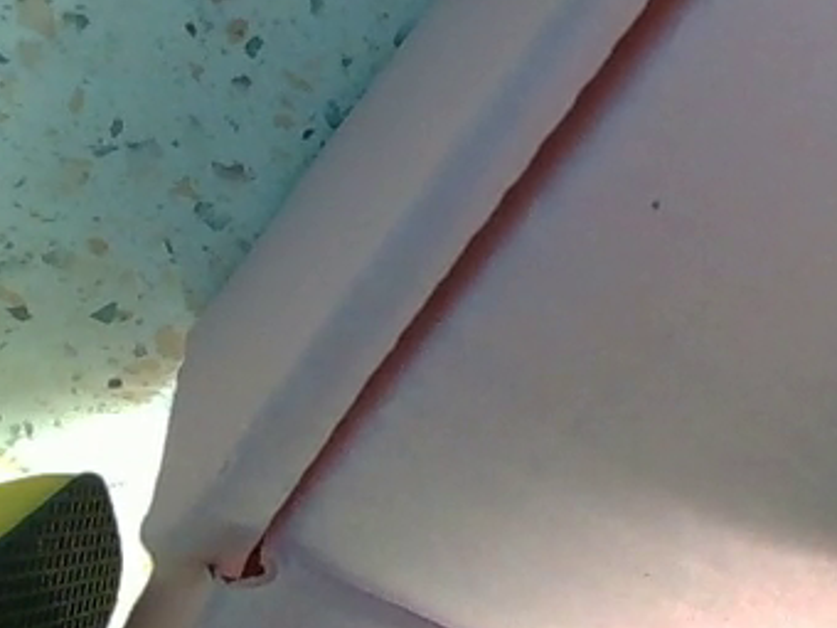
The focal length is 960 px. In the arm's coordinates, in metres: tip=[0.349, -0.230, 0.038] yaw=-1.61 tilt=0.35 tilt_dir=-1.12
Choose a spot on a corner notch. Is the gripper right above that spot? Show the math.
Corner notch: at (240, 575)
Going straight down, the gripper lands at: (510, 528)
Error right in the picture ≈ -0.025 m
Error up in the picture ≈ 0.009 m, after correcting for the viewing angle (in raw pixels, the point is below the landing spot)
Picture right, in the arm's axes = (cos(yaw), sin(yaw)) = (cos(-1.61), sin(-1.61)) = (-0.039, -0.999)
Picture up, in the arm's axes = (-sin(yaw), cos(yaw)) = (0.999, -0.039)
Move = error right * picture right + error up * picture up = -0.025 * (-0.039, -0.999) + 0.009 * (0.999, -0.039) = (0.010, 0.025) m
Target = tip + move = (0.349, -0.230) + (0.010, 0.025) = (0.359, -0.205) m
Length of the move = sqrt(0.010^2 + 0.025^2) = 0.027 m
Lined up (within 0.02 m)? 0.027 >= 0.02, so no
